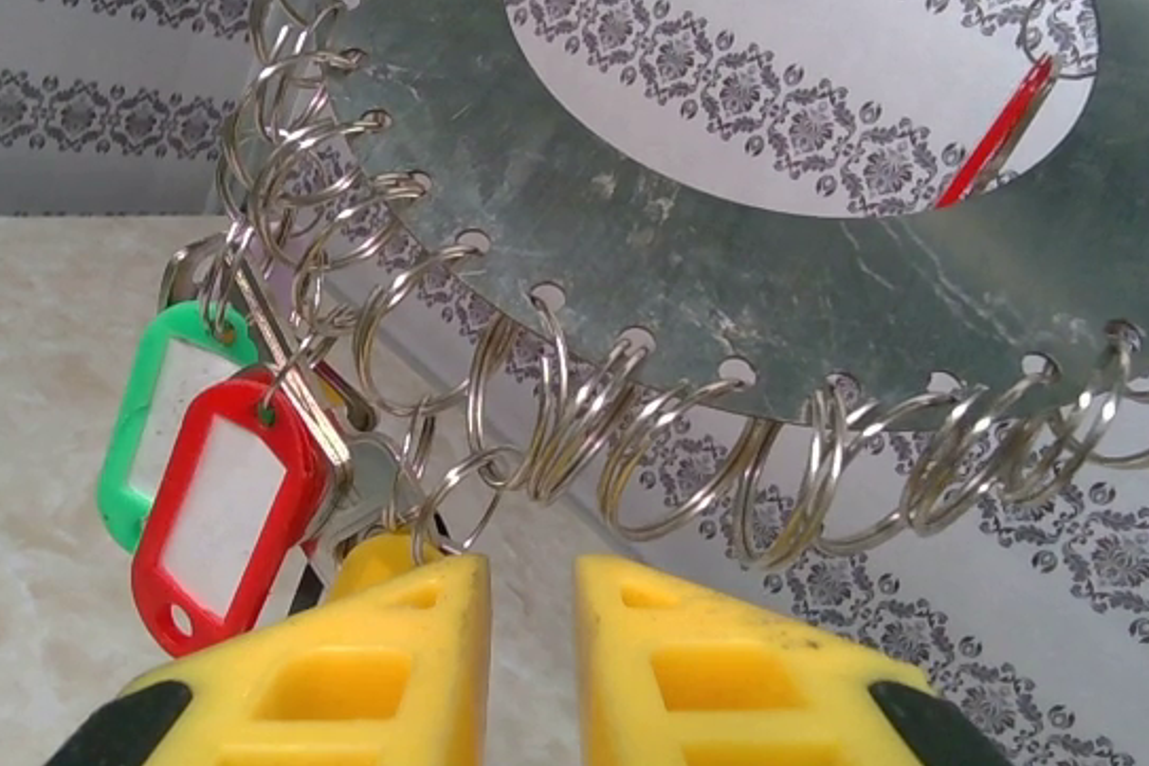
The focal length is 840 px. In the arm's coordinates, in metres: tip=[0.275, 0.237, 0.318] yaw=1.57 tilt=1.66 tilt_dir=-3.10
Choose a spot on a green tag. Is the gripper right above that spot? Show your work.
Green tag: pixel (149, 420)
Where the gripper would land: below the image
Error right in the image ≈ -0.053 m
Error up in the image ≈ 0.033 m
Image right, in the arm's axes = (cos(yaw), sin(yaw)) = (cos(1.57), sin(1.57)) = (0.001, 1.000)
Image up, in the arm's axes = (-sin(yaw), cos(yaw)) = (-1.000, 0.001)
Move = error right · image right + error up · image up = -0.053 · (0.001, 1.000) + 0.033 · (-1.000, 0.001) = (-0.033, -0.053) m
Goal = tip + move = (0.275, 0.237) + (-0.033, -0.053) = (0.242, 0.184) m
Length of the move = √((-0.033)² + (-0.053)²) = 0.062 m
Lined up (within 0.02 m)? 0.062 ≥ 0.02, so no
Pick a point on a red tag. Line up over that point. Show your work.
Red tag: pixel (229, 504)
Where the gripper would land: below the image
Error right in the image ≈ -0.037 m
Error up in the image ≈ 0.023 m
Image right, in the arm's axes = (cos(yaw), sin(yaw)) = (cos(1.57), sin(1.57)) = (0.001, 1.000)
Image up, in the arm's axes = (-sin(yaw), cos(yaw)) = (-1.000, 0.001)
Move = error right · image right + error up · image up = -0.037 · (0.001, 1.000) + 0.023 · (-1.000, 0.001) = (-0.023, -0.037) m
Goal = tip + move = (0.275, 0.237) + (-0.023, -0.037) = (0.252, 0.200) m
Length of the move = √((-0.023)² + (-0.037)²) = 0.044 m
Lined up before the move (within 0.02 m)? 0.044 ≥ 0.02, so no
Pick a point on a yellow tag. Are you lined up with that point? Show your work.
Yellow tag: pixel (367, 563)
Where the gripper would land: below the image
Error right in the image ≈ -0.017 m
Error up in the image ≈ 0.011 m
Image right, in the arm's axes = (cos(yaw), sin(yaw)) = (cos(1.57), sin(1.57)) = (0.001, 1.000)
Image up, in the arm's axes = (-sin(yaw), cos(yaw)) = (-1.000, 0.001)
Move = error right · image right + error up · image up = -0.017 · (0.001, 1.000) + 0.011 · (-1.000, 0.001) = (-0.011, -0.017) m
Goal = tip + move = (0.275, 0.237) + (-0.011, -0.017) = (0.264, 0.220) m
Length of the move = √((-0.011)² + (-0.017)²) = 0.02025 m
Lined up (within 0.02 m)? 0.02025 ≥ 0.02, so no
